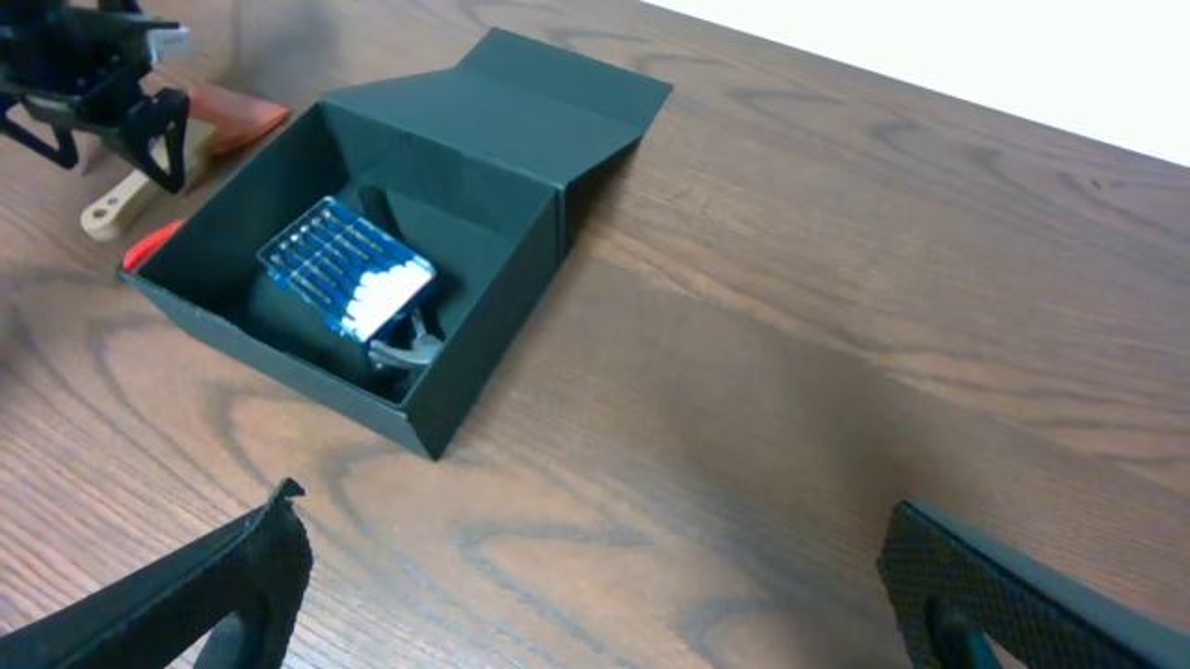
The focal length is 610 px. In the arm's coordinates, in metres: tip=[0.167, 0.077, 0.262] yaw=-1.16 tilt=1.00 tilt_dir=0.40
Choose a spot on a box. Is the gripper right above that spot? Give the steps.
Box: pixel (486, 138)
Spot straight below the gripper: below the image
Offset right in the image ≈ -0.073 m
Offset up in the image ≈ 0.335 m
Image right, in the arm's axes = (cos(yaw), sin(yaw)) = (cos(-1.16), sin(-1.16)) = (0.399, -0.917)
Image up, in the arm's axes = (-sin(yaw), cos(yaw)) = (0.917, 0.399)
Move = offset right × image right + offset up × image up = -0.073 × (0.399, -0.917) + 0.335 × (0.917, 0.399) = (0.278, 0.201) m
Target = tip + move = (0.167, 0.077) + (0.278, 0.201) = (0.445, 0.278) m
Length of the move = √(0.278² + 0.201²) = 0.343 m
Lined up (within 0.02 m)? 0.343 ≥ 0.02, so no
